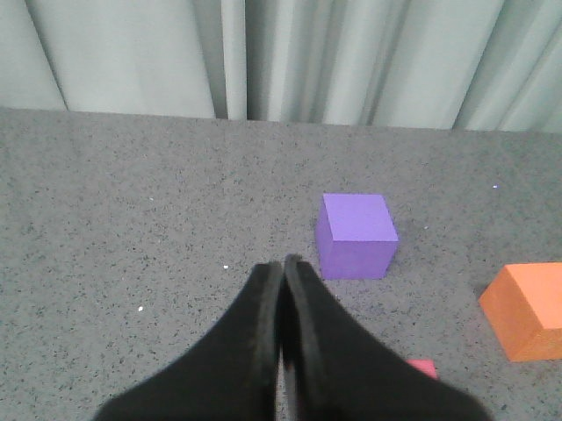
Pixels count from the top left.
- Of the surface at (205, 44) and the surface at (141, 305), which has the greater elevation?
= surface at (205, 44)
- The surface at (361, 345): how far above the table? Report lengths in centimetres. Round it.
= 28
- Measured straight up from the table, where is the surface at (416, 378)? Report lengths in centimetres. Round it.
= 29
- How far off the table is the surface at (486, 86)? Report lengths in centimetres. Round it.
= 6
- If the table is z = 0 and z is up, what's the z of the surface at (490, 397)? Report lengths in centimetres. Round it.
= 0
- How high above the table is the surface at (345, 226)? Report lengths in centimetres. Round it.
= 6
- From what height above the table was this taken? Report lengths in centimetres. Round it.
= 35
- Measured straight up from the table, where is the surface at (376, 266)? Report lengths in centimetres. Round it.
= 2
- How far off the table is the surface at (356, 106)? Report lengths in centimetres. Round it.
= 2
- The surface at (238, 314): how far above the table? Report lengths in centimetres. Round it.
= 27
